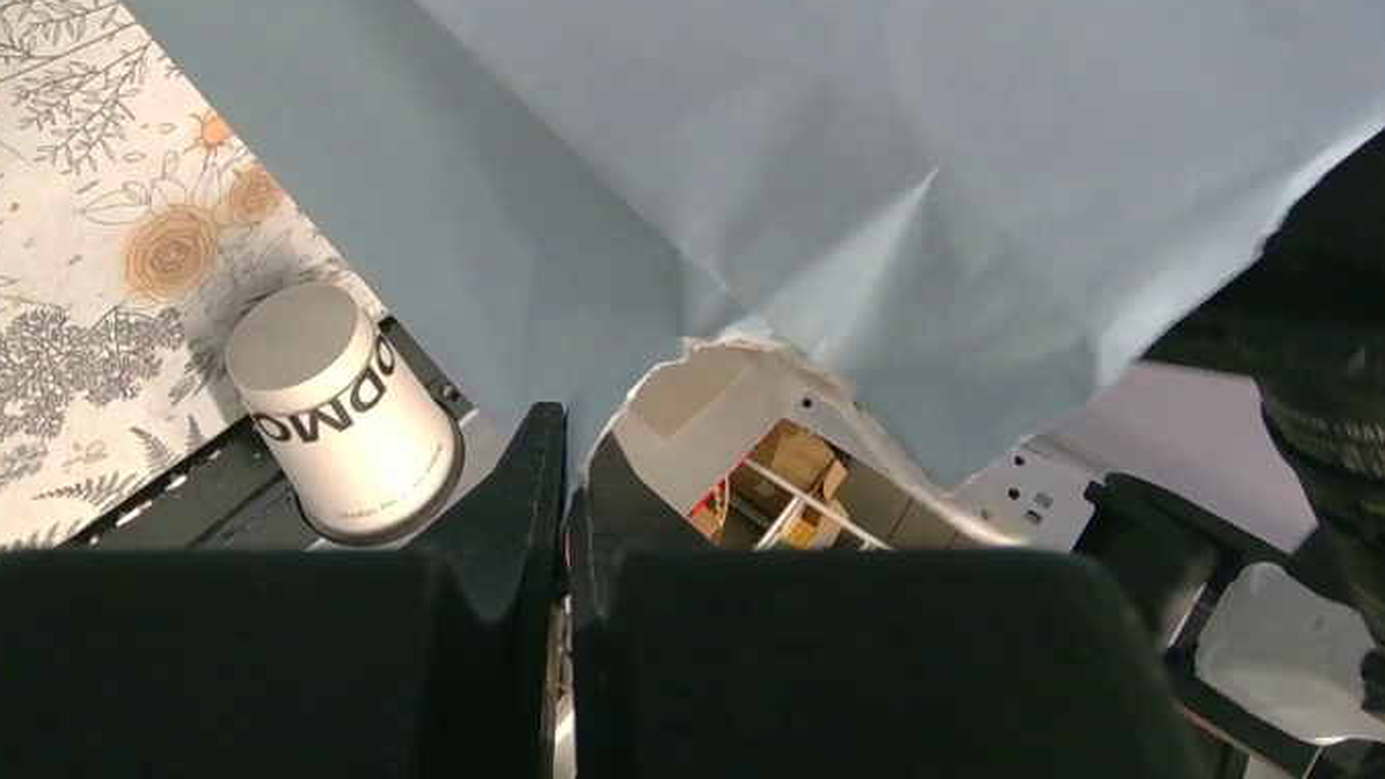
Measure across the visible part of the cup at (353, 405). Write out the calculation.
Physical span ≈ 7.0 cm
Edges: (271, 451), (413, 373)
Apparent span = sqrt((413 - 271)^2 + (451 - 373)^2) = 162 px
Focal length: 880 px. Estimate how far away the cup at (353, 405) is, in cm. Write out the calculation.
Distance = focal length * physical span / apparent span = 880 * 7.0 / 162 = 38.0 cm
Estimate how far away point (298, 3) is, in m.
0.148
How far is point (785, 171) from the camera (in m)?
0.133
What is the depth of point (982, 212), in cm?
13.0
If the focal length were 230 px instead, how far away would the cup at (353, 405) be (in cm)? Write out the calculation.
Distance = focal length * physical span / apparent span = 230 * 7.0 / 162 = 9.9 cm
